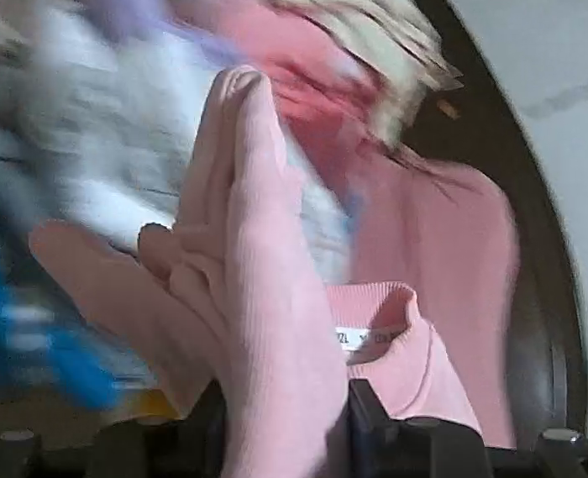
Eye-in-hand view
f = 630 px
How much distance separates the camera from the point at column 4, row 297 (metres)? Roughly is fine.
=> 0.36 metres
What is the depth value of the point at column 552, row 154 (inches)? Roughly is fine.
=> 45 inches
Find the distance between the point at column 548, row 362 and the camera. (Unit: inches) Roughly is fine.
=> 40 inches
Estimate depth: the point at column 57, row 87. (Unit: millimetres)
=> 334 millimetres
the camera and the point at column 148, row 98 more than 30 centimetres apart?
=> yes
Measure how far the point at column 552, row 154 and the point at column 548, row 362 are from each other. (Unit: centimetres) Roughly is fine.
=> 40 centimetres
